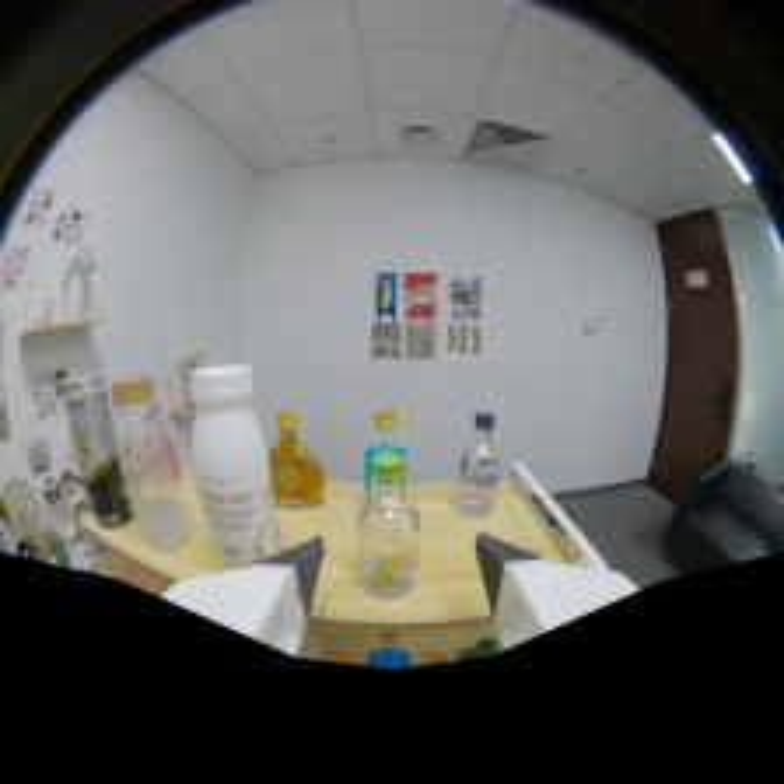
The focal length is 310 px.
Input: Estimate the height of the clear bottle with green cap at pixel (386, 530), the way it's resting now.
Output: 97 mm
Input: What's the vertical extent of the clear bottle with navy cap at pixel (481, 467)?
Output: 89 mm
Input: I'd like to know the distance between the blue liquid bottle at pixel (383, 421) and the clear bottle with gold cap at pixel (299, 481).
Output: 100 mm
